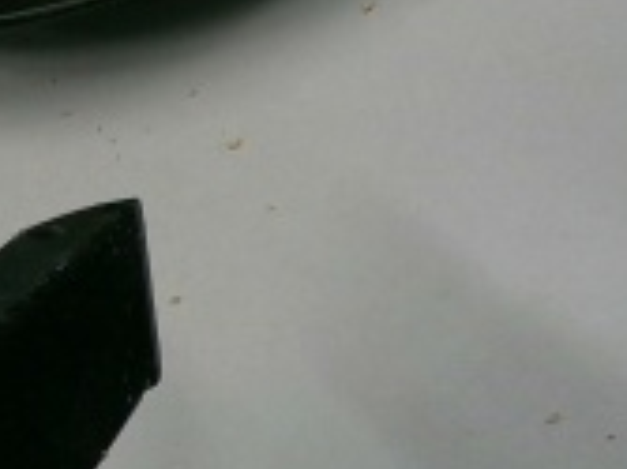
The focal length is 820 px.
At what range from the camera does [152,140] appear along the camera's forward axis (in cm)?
16.8

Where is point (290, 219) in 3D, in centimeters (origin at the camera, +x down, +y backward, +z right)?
(-0.3, -14.5, -0.3)

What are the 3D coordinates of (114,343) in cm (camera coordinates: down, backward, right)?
(1.1, -8.7, -1.9)

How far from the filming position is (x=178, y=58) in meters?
0.18

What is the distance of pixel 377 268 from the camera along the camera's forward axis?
0.438 ft

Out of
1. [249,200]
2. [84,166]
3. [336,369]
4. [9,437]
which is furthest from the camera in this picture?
[84,166]

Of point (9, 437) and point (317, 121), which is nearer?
point (9, 437)

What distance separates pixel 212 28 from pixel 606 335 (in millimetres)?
109

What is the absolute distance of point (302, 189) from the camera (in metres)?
0.15

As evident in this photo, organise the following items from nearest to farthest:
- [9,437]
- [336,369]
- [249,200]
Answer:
1. [9,437]
2. [336,369]
3. [249,200]

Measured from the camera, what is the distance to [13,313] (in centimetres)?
7.3

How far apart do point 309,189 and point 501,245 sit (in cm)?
3.7

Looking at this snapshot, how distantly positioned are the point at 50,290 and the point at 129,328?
14mm

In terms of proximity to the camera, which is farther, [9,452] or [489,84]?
[489,84]

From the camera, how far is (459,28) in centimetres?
15.4

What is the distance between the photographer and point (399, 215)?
5.40 inches

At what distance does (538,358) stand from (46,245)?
2.66 inches

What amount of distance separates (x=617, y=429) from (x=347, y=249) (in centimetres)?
5.2

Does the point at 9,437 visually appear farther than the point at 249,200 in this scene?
No

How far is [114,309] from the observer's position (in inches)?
3.43

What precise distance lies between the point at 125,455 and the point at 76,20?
10.8cm

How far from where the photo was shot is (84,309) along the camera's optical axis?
0.269 feet

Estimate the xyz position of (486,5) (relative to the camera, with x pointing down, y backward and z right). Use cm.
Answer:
(-4.5, -15.4, 3.4)
